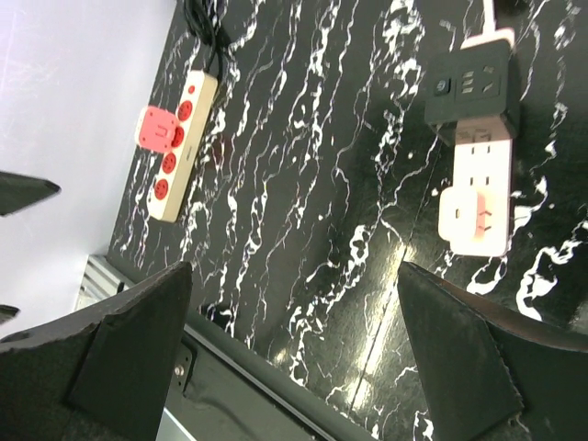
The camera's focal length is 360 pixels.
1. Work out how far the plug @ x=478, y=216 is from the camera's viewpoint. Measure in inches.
10.9 in
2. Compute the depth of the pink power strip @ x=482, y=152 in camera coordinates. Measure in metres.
0.313 m
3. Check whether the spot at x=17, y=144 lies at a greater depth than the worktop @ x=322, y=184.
Yes
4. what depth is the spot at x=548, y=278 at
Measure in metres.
0.297 m
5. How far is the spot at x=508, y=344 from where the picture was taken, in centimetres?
7.2 cm
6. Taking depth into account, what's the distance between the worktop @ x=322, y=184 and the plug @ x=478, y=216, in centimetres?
20.4 cm
